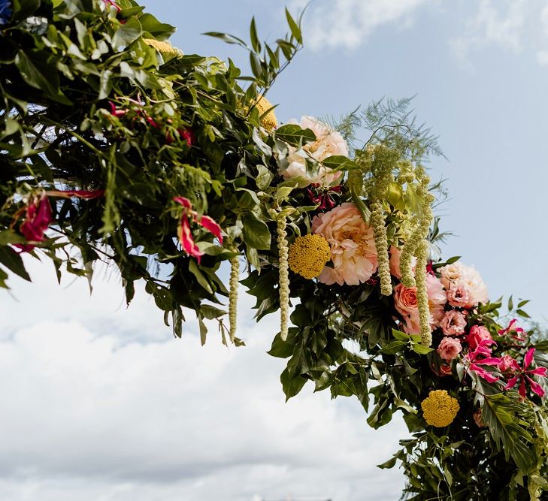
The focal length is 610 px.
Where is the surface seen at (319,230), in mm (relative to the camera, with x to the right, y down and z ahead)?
(113, -50, 1508)

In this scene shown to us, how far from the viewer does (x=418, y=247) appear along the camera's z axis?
1.45 meters

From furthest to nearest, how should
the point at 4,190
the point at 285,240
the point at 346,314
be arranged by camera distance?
1. the point at 346,314
2. the point at 285,240
3. the point at 4,190

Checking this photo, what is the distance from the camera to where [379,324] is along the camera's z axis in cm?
166

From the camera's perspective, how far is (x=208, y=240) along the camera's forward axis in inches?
47.8

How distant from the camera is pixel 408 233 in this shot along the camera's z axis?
1593 millimetres

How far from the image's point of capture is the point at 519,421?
1721mm

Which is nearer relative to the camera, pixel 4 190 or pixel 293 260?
pixel 4 190

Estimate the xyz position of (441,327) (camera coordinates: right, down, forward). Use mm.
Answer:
(498, 230, 1813)

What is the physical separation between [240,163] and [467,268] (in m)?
0.89

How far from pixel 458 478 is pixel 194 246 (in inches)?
54.6

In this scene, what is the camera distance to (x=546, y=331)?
310 cm

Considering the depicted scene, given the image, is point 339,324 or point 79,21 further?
point 339,324

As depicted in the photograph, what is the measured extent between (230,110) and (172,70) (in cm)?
16

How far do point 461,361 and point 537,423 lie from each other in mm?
286

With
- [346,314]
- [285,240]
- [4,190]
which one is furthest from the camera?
[346,314]

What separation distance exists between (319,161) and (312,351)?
1.61ft

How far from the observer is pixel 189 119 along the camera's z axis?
1259 millimetres

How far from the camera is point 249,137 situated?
4.42 ft

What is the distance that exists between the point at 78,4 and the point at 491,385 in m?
1.45

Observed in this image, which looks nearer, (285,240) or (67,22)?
(67,22)

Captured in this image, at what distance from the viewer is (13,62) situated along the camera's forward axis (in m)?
1.01

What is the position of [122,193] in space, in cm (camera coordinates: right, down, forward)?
(-25, -10, 102)
